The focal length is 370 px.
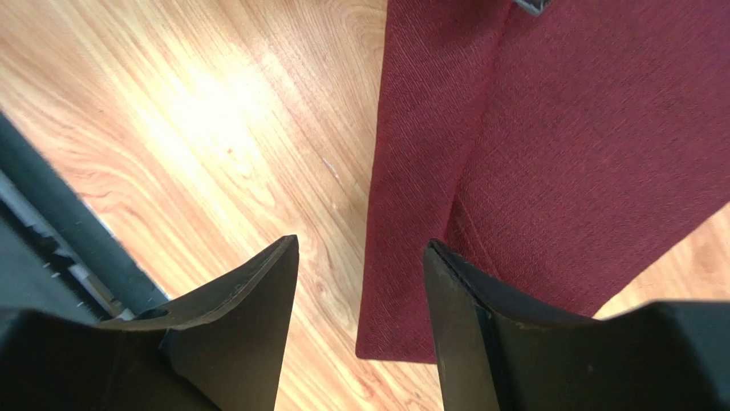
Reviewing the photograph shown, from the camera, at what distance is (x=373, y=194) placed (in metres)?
0.19

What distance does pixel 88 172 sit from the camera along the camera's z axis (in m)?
0.19

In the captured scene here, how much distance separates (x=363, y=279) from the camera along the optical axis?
0.20 m

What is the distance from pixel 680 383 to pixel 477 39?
168mm

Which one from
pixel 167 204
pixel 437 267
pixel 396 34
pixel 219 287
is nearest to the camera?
pixel 219 287

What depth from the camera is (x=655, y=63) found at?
183 mm

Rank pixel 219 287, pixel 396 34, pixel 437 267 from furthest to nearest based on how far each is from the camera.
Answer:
pixel 396 34
pixel 437 267
pixel 219 287

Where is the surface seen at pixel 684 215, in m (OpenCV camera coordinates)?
(0.179, 0.006, 0.201)

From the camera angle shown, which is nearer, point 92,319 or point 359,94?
point 359,94

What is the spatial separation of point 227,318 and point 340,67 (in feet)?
0.46

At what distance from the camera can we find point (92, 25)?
17.5 cm

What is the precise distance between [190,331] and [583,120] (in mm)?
204

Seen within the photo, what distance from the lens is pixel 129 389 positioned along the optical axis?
5.0 centimetres

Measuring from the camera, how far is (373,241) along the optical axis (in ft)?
0.62

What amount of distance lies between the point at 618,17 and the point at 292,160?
0.579 ft

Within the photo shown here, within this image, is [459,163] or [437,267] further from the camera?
[459,163]

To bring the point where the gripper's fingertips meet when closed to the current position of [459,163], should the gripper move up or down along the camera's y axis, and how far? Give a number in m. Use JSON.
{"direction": "up", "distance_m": 0.038}

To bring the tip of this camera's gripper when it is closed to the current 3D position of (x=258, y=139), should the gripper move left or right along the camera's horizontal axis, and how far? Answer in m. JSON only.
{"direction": "left", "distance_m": 0.052}

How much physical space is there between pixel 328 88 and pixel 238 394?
143mm

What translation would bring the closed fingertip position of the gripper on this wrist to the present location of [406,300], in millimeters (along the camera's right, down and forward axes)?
(25, 35, 48)

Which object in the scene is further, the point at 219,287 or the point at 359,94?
the point at 359,94

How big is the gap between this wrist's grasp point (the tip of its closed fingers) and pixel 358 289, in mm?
66

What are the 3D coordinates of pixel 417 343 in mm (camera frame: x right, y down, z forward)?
(32, 78, 206)

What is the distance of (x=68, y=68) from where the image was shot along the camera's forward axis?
0.18 metres

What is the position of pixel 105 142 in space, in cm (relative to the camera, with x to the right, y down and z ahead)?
(-13.1, -3.2, 18.7)

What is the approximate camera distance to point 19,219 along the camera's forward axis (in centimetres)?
19.7

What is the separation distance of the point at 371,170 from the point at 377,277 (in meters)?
0.06
